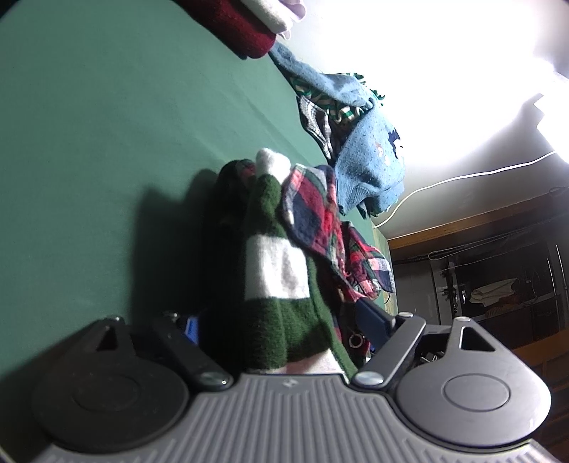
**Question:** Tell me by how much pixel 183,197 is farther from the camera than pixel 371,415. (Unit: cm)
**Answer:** Around 11 centimeters

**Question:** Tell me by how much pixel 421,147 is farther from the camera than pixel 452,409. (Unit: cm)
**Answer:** Around 73 centimeters

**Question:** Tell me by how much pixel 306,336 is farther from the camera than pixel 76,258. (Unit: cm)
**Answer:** Around 4 centimeters

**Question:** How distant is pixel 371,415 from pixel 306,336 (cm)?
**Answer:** Around 8 centimeters

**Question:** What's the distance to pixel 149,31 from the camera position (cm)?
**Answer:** Around 15 centimeters

